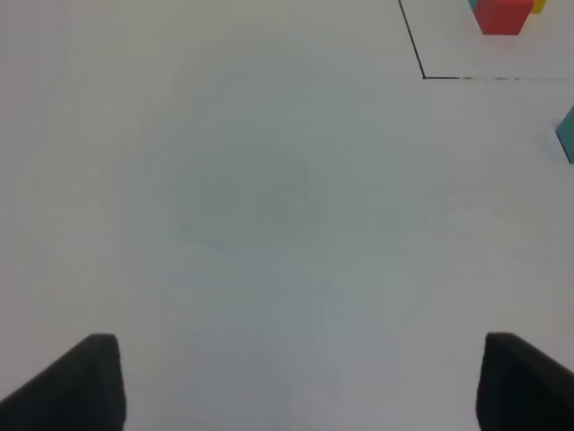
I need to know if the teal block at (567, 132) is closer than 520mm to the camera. yes
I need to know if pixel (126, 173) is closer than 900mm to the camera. yes
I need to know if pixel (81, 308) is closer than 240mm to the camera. no
